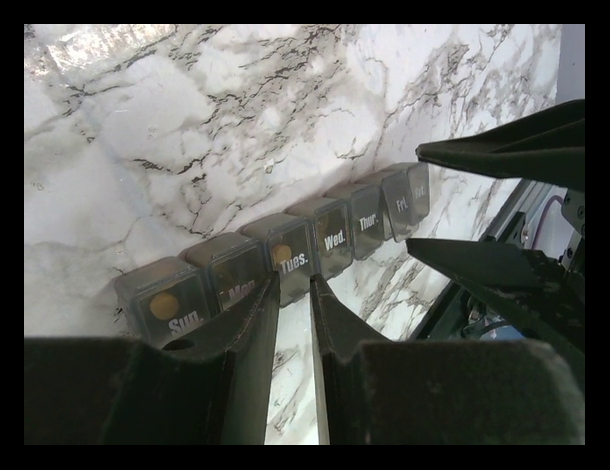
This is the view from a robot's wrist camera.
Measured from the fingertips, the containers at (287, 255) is 0.5 inches away.
